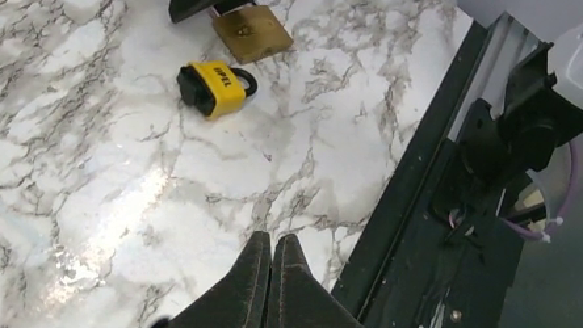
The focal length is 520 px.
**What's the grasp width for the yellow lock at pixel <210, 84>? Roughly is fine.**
0.05 metres

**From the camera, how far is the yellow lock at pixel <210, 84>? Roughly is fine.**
0.43 metres

